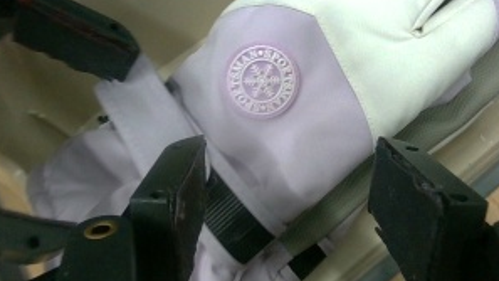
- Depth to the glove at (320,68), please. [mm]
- 142 millimetres
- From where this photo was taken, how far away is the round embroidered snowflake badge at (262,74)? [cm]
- 14.1 centimetres
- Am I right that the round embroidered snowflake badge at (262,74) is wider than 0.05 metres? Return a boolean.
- false
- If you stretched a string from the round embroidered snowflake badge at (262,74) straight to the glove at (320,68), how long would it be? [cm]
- 2.3 centimetres
